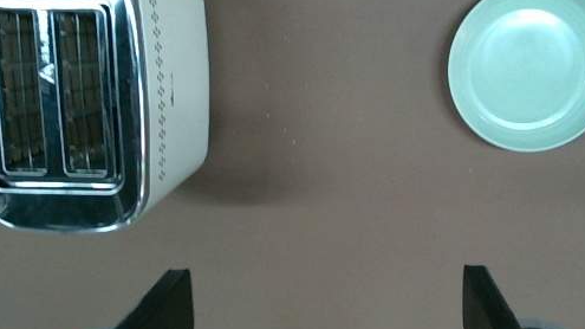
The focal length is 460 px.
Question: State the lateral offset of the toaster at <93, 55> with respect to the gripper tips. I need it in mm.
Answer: 224 mm to the left

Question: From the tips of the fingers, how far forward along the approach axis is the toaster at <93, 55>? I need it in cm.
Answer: ~24 cm

